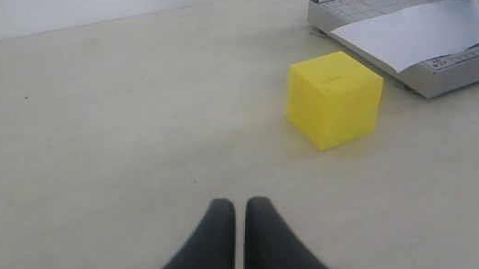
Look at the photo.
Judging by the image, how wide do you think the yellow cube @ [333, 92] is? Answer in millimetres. 82
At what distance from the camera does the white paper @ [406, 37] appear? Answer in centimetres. 49.8
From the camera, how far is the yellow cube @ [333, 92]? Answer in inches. 14.5
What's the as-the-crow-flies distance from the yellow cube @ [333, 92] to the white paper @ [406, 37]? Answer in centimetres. 18.4
